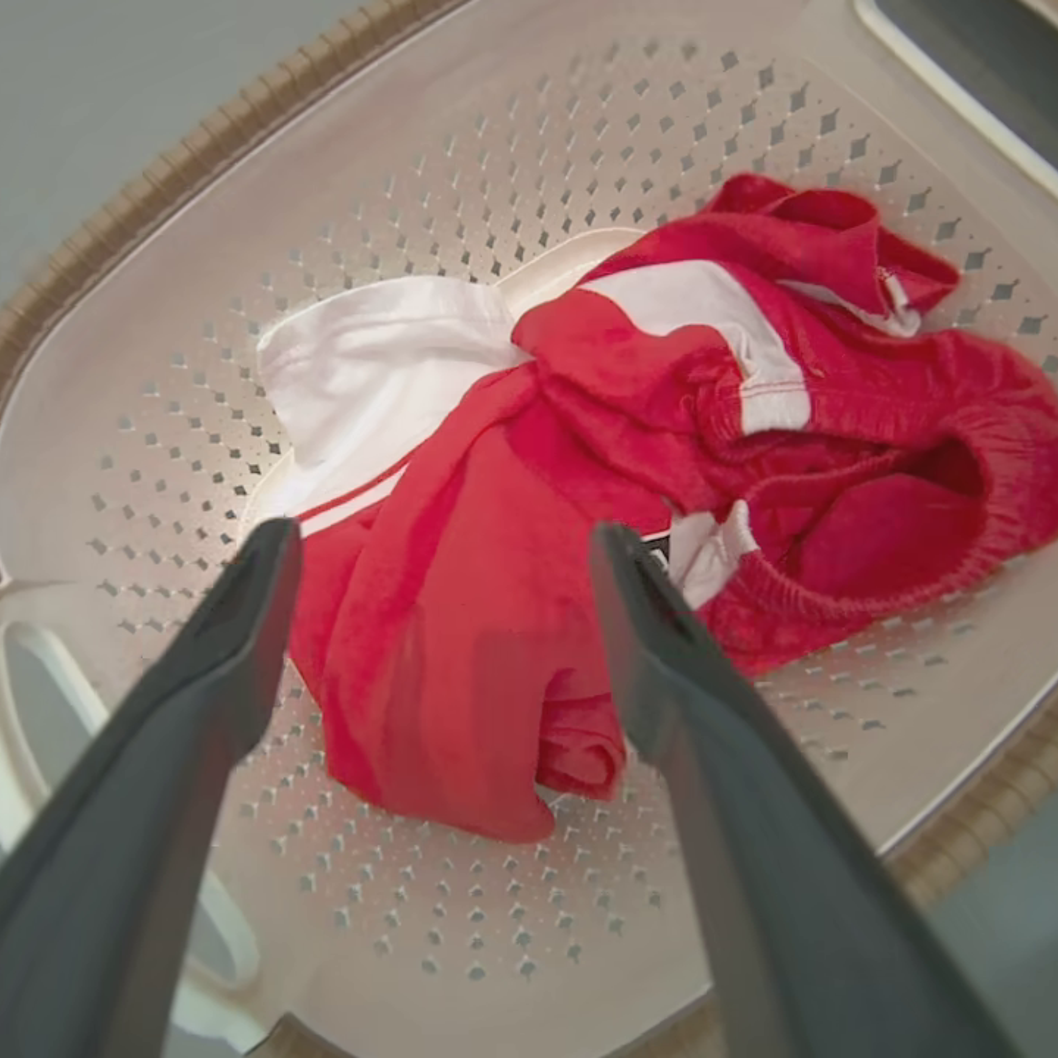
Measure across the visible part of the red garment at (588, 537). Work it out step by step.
True size: about 24.5 cm
Edge pixels: (316, 696), (942, 331)
Size in the image = sqrt((942 - 316)^2 + (696 - 331)^2) = 725 px
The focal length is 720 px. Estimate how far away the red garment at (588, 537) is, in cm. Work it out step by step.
Distance = focal length * true size / size in the image = 720 * 24.5 / 725 = 24.3 cm
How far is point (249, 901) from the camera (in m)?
0.176
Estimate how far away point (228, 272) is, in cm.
21.2
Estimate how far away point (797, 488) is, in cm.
25.2
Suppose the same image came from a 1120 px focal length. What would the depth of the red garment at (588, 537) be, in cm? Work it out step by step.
Distance = focal length * true size / size in the image = 1120 * 24.5 / 725 = 37.8 cm
